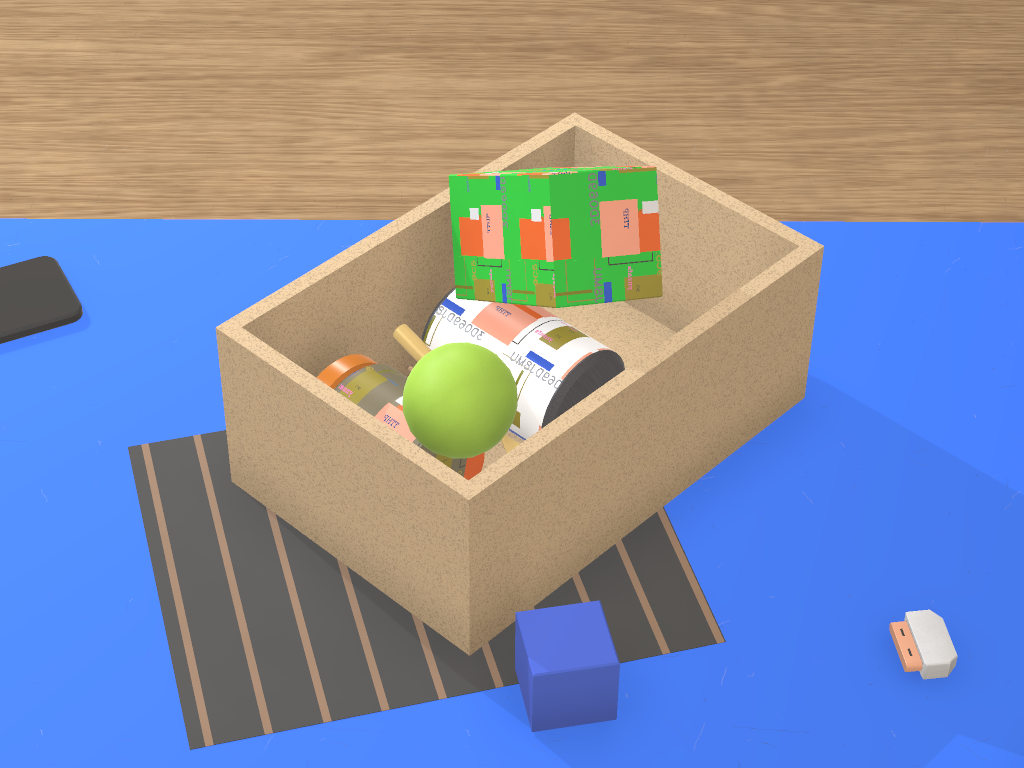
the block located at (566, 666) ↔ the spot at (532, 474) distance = 0.10 m.
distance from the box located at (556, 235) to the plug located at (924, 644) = 0.30 m.
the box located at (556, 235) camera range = 1.22 m.
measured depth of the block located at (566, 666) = 1.14 m.
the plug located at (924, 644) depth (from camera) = 1.20 m.
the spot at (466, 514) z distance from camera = 1.14 m.
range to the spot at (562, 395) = 1.28 m.
